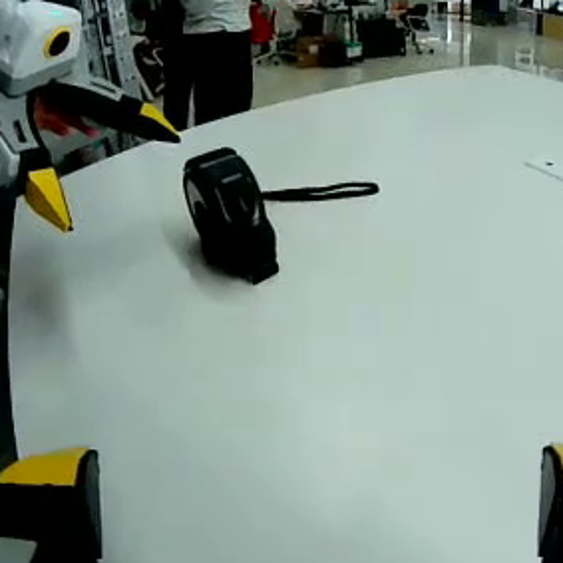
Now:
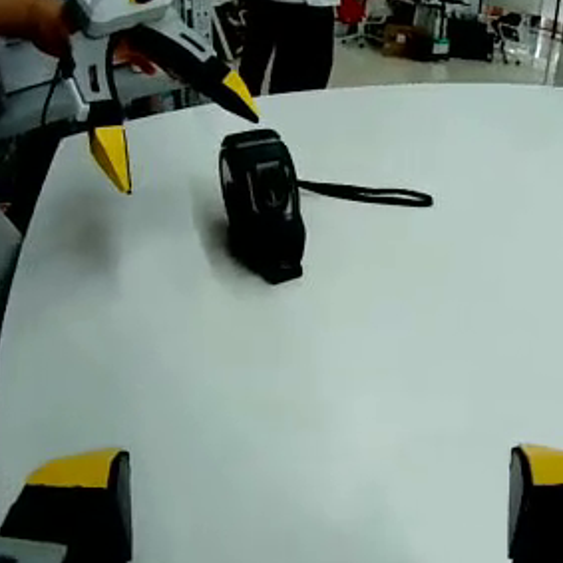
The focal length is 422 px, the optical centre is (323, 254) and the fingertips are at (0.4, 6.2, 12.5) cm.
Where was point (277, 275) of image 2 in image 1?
[258, 274]
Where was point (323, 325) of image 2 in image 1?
[302, 320]
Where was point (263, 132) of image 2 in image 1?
[221, 150]
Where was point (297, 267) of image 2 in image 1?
[274, 264]
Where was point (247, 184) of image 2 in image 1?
[216, 197]
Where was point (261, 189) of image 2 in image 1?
[231, 200]
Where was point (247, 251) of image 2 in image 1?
[225, 259]
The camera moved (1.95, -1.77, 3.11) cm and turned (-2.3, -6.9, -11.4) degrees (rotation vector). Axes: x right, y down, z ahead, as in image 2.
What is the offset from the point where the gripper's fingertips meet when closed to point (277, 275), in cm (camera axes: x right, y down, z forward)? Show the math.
In image 1: (258, 274)
Lens distortion: small
Without the rotation = (258, 274) rotated by (2.3, 6.9, 11.4) degrees = (308, 249)
Disparity in x = 308 - 277 = 31 px
Pixels from centre = 308 - 323 = -15 px
Depth = (focal length * move right - pixels from centre * move ahead) / disparity = (422 * 1.95 - (-15) * 3.11) / 31 = (822.9 - (-46.65)) / 31 = 869.55 / 31 = 28.0 cm
Right of the camera = (x - centre x) * depth / focal length = (277 - 323) * 28.0 / 422 = -3.1 cm
Down from the camera = (y - centre y) * depth / focal length = (275 - 254) * 28.0 / 422 = 1.4 cm
From the fingertips = (right, down, depth) - fingertips = (-3.1, 1.4, 28.0) - (0.4, 6.2, 12.5) = (-3.5, -4.8, 15.5) cm
If I closed now, would that point be between the fingertips? no
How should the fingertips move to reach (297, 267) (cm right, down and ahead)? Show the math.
In image 1: (274, 264)
Lens distortion: small
Without the rotation = (274, 264) rotated by (2.3, 6.9, 11.4) degrees = (325, 242)
Disparity in x = 325 - 297 = 28 px
Pixels from centre = 325 - 323 = 2 px
Depth = (focal length * move right - pixels from centre * move ahead) / disparity = (422 * 1.95 - 2 * 3.11) / 28 = (822.9 - 6.22) / 28 = 816.68 / 28 = 29.2 cm
Right of the camera = (x - centre x) * depth / focal length = (297 - 323) * 29.2 / 422 = -1.8 cm
Down from the camera = (y - centre y) * depth / focal length = (267 - 254) * 29.2 / 422 = 0.9 cm
From the fingertips = (right, down, depth) - fingertips = (-1.8, 0.9, 29.2) - (0.4, 6.2, 12.5) = (-2.2, -5.3, 16.7) cm
If I closed now, would that point be between the fingertips? no
